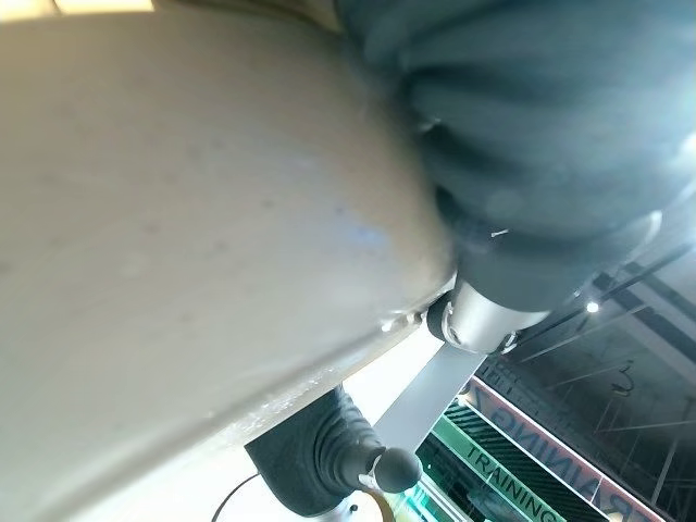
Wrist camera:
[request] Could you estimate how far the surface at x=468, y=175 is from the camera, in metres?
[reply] The camera is 0.069 m from the surface at x=468, y=175.
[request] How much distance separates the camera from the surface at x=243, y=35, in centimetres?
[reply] That's 6.4 cm.
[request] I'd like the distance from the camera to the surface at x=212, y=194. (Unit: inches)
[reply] The surface at x=212, y=194 sits about 2.6 in away.
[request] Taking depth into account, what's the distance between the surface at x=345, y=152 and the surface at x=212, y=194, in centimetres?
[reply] approx 3.1 cm
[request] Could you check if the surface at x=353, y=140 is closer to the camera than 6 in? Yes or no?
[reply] Yes
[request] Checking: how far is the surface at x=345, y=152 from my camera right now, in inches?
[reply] It's about 3.1 in away.
